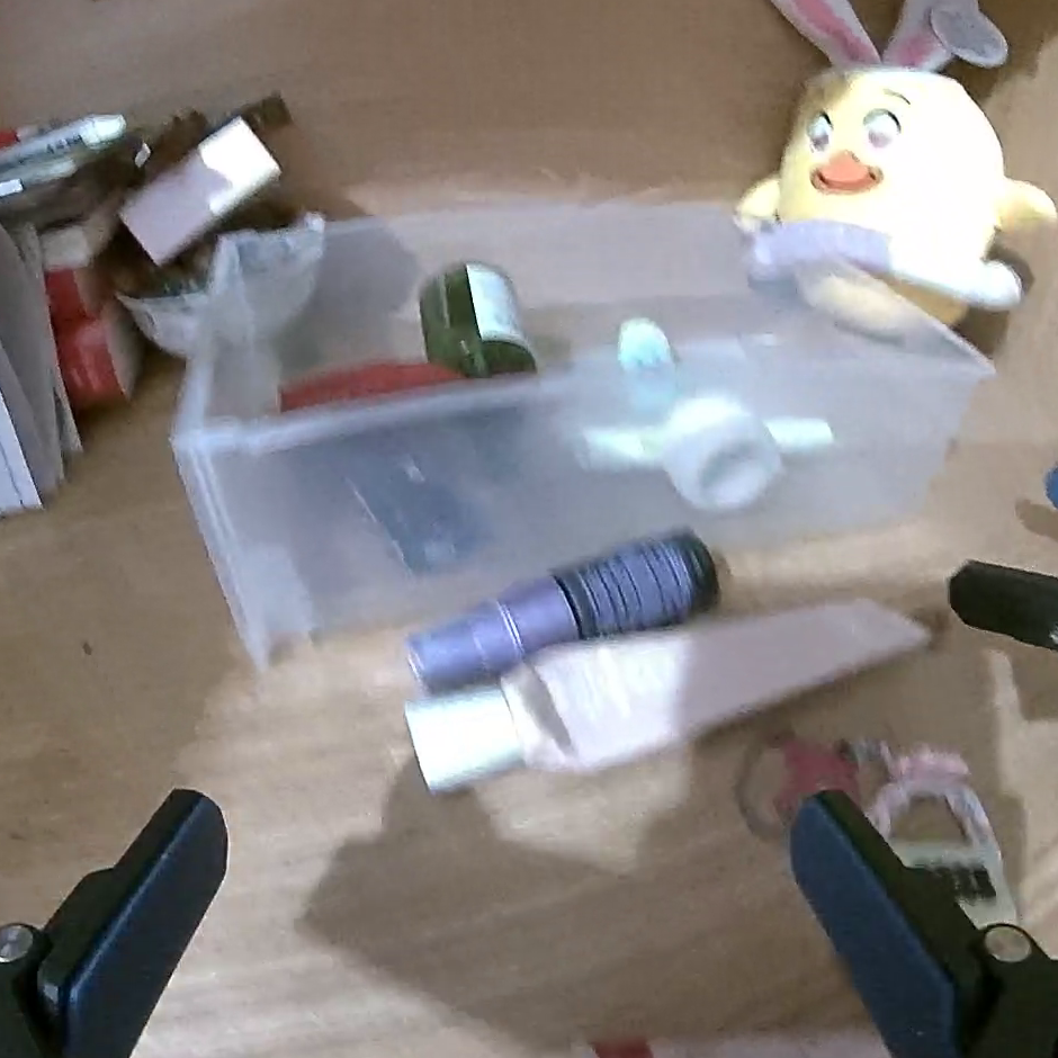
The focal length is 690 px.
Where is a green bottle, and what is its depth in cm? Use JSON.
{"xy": [477, 320], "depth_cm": 23.9}
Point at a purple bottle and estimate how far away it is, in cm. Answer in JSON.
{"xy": [567, 607], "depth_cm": 18.0}
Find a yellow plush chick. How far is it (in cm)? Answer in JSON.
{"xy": [894, 202], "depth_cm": 28.2}
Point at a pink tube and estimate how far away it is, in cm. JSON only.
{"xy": [646, 697], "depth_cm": 16.8}
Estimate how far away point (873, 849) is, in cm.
8.3
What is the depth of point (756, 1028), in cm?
12.4
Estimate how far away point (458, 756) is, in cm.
15.5
